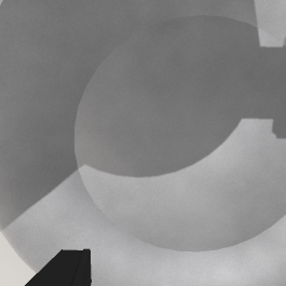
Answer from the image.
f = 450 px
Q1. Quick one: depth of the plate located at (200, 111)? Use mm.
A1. 216 mm

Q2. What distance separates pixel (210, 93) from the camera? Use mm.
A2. 213 mm

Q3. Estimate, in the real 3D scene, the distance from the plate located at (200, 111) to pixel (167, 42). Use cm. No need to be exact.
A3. 4 cm

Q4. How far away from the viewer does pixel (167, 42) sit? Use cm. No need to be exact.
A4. 21 cm

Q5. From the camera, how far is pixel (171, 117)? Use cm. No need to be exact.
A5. 22 cm

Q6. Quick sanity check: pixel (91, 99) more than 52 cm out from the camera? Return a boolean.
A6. false

